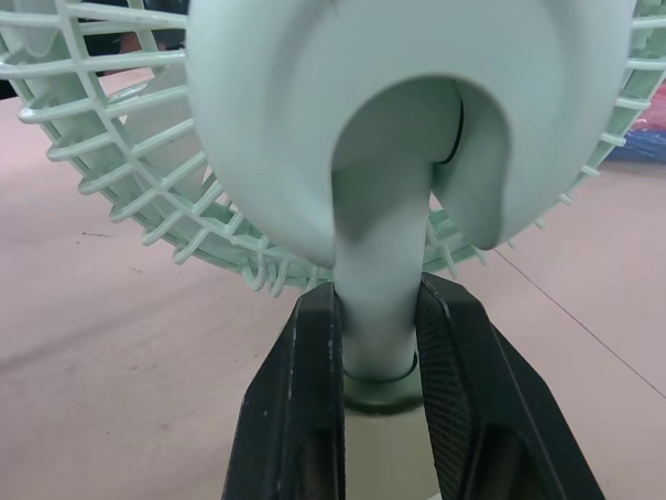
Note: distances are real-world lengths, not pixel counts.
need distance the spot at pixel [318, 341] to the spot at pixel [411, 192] In the real scene, the spot at pixel [318, 341] and the spot at pixel [411, 192] are separated by 2.8 cm, point to point.
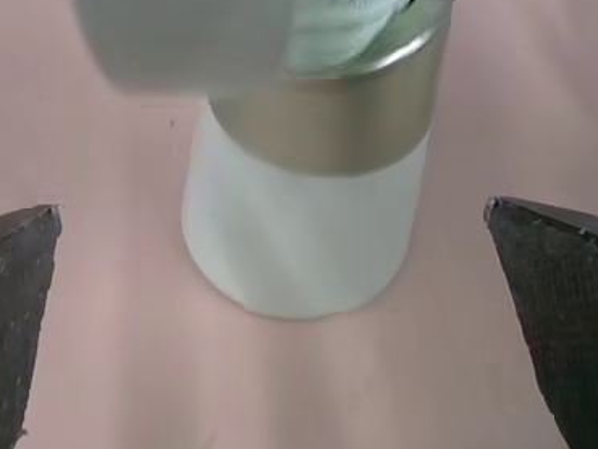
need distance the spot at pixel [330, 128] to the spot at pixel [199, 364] In the real scene, the spot at pixel [330, 128] and the spot at pixel [199, 364] are separated by 8.2 cm, point to point.
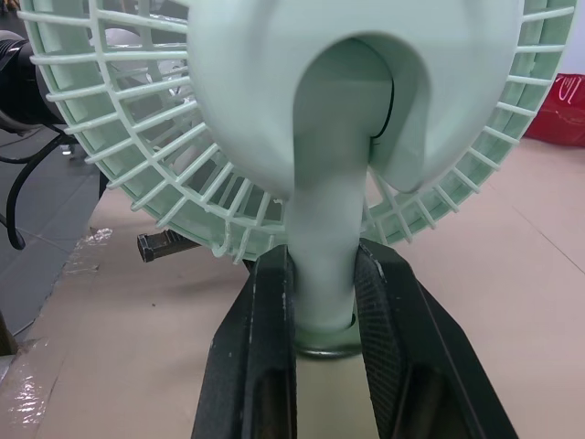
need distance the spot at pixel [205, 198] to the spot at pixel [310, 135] In the real scene, the spot at pixel [205, 198] and the spot at pixel [310, 135] are separated by 4.4 cm, point to point.
